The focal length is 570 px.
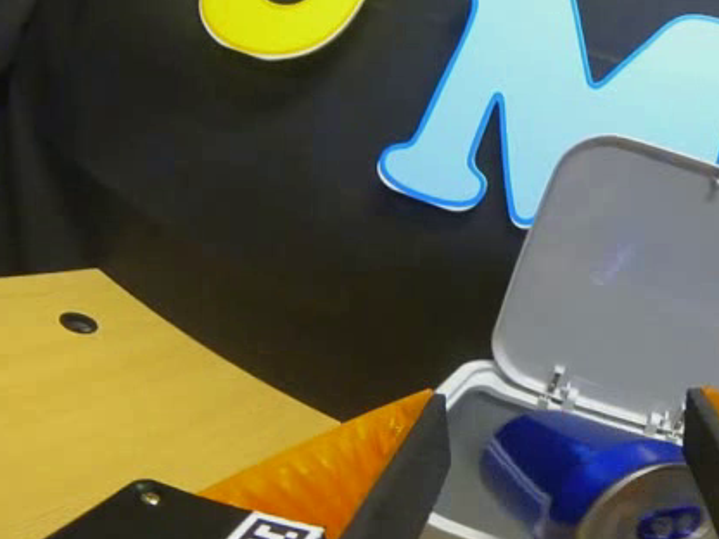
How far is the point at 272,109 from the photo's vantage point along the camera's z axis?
63.3cm

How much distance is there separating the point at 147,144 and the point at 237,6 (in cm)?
24.7

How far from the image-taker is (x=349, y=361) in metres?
0.65

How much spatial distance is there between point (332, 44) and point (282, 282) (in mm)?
320

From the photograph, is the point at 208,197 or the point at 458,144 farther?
the point at 208,197

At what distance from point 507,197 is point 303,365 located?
35.2 cm

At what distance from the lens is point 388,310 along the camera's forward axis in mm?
611

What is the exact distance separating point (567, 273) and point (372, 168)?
1.050ft

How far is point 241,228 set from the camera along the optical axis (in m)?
0.68

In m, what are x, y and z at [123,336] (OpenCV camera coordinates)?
(-0.346, 0.120, 0.733)

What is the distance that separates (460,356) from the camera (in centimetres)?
58.5

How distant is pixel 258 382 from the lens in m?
0.74

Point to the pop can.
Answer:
[595, 512]

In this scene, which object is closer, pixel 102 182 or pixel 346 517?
pixel 346 517

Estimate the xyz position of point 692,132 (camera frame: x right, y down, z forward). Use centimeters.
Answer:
(30.6, -14.1, 42.5)

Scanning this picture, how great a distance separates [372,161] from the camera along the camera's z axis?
0.58m

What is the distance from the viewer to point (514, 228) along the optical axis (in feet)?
1.72

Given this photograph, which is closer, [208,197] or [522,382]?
[522,382]
